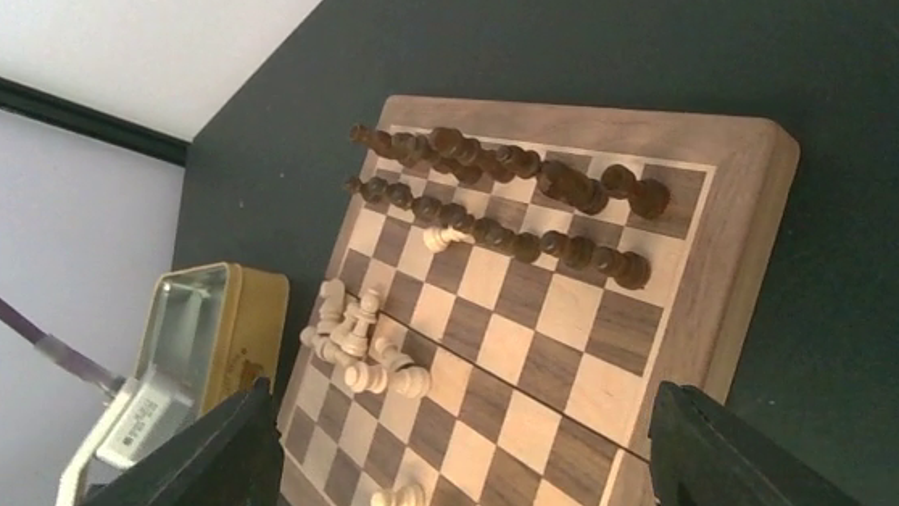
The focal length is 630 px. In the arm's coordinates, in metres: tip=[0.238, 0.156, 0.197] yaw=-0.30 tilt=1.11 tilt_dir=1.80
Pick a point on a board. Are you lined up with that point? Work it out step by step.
Board: at (579, 347)
Where the gripper would land if lowered straight down: (859, 464)
Offset right in the picture ≈ -0.094 m
Offset up in the picture ≈ 0.051 m
Picture right, in the arm's axes = (cos(yaw), sin(yaw)) = (cos(-0.30), sin(-0.30)) = (0.955, -0.296)
Picture up, in the arm's axes = (-sin(yaw), cos(yaw)) = (0.296, 0.955)
Move = offset right · picture right + offset up · picture up = -0.094 · (0.955, -0.296) + 0.051 · (0.296, 0.955) = (-0.075, 0.077) m
Target = tip + move = (0.238, 0.156) + (-0.075, 0.077) = (0.163, 0.233) m
Length of the move = √((-0.075)² + 0.077²) = 0.107 m
Lined up (within 0.02 m)? 0.107 ≥ 0.02, so no
